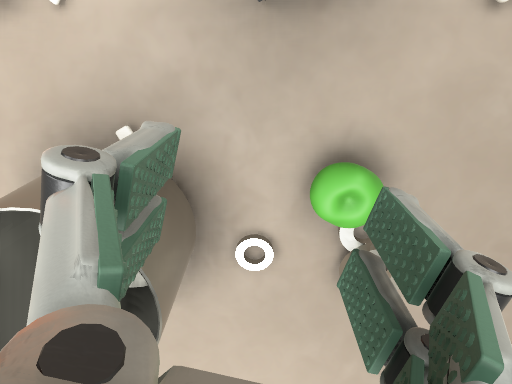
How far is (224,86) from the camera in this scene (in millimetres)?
279

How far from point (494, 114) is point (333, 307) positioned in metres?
0.24

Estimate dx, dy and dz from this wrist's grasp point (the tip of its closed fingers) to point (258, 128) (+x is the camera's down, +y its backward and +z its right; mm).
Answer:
(-69, -164, -2)

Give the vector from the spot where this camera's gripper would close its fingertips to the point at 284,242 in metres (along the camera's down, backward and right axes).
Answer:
(0.037, -0.208, 0.025)

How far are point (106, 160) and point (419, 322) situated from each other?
1.285ft

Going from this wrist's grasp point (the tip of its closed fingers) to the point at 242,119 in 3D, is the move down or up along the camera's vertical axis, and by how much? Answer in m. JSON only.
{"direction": "up", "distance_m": 0.076}

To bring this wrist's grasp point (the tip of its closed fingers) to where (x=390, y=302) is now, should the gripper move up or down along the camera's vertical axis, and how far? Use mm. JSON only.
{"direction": "down", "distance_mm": 24}

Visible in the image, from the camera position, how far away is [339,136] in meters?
0.29

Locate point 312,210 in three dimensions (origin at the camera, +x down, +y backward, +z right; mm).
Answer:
(18, -321, 54)

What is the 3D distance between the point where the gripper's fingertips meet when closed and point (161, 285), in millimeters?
124

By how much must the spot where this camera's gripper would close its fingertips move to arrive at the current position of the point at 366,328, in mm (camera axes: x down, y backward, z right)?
(34, 11, 35)

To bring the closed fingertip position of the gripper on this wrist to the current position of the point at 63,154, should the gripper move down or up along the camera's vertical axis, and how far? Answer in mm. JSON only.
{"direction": "up", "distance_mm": 22}

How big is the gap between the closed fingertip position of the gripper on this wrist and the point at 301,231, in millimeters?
208

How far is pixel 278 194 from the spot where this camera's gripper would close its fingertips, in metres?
0.19

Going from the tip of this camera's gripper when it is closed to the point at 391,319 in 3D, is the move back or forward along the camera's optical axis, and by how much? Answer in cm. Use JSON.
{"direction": "back", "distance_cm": 2.1}

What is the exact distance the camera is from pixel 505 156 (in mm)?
295

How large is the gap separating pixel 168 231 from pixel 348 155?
0.17 m

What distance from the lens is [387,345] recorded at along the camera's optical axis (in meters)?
0.10

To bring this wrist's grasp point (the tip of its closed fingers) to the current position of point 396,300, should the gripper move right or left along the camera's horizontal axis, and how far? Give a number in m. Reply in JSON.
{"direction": "right", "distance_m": 0.045}

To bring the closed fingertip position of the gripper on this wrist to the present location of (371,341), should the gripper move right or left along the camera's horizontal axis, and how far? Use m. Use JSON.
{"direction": "right", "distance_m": 0.035}
